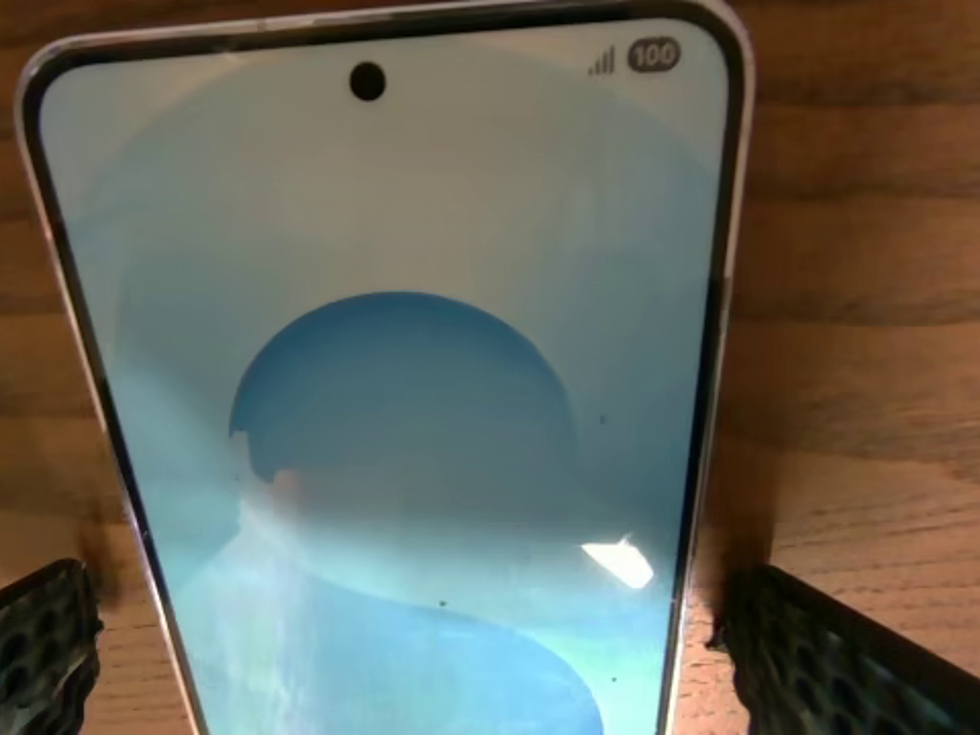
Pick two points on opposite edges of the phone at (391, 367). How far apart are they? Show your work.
True size: about 7.5 cm
Endpoints: (88, 367), (717, 367)
Apparent size = 717 - 88 = 629 px
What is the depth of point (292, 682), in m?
0.099
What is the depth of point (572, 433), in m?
0.081
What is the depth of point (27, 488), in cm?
9.1
